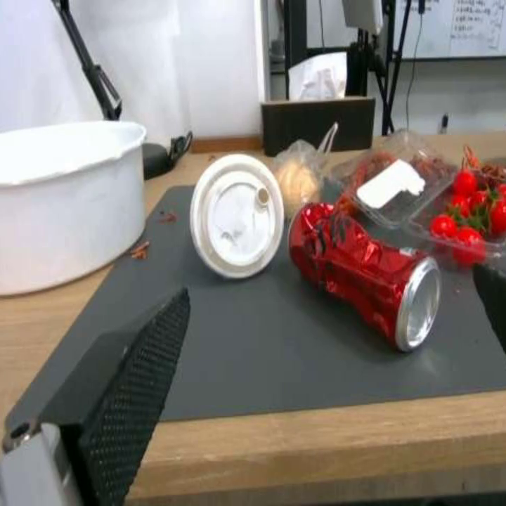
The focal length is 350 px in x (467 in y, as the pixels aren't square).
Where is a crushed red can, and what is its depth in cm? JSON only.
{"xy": [363, 274], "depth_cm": 25.7}
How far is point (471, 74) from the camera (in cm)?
277.2
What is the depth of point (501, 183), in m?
0.462
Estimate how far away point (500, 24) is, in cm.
250.2
